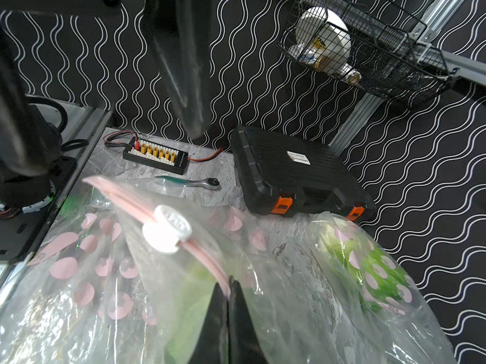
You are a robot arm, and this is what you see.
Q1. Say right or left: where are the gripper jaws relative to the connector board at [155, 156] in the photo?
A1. right

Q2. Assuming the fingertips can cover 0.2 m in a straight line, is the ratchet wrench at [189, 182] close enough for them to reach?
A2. no

